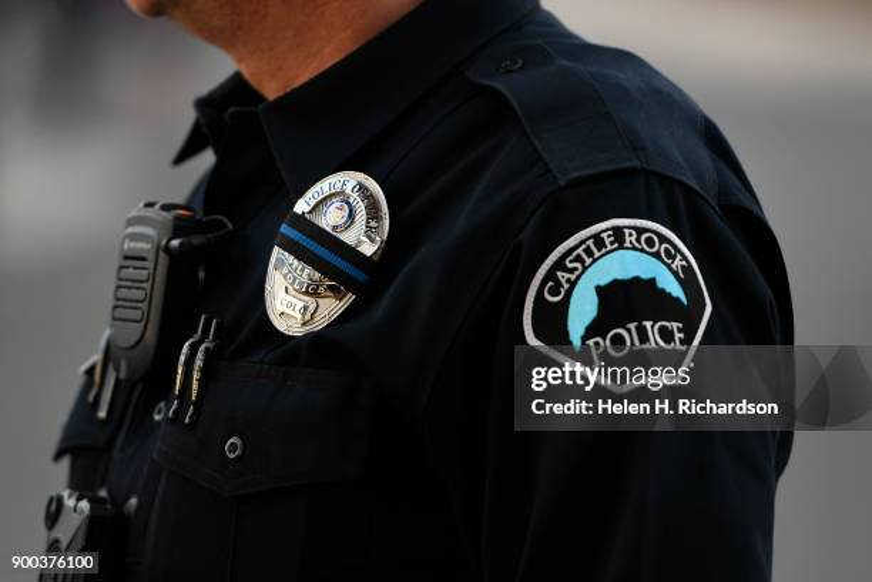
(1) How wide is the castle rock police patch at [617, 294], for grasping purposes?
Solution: 81 millimetres
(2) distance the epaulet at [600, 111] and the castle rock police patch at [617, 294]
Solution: 103 millimetres
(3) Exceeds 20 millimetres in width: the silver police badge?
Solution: yes
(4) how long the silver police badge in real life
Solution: 87 millimetres
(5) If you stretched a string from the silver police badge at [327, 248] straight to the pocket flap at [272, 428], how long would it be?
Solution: 92 millimetres
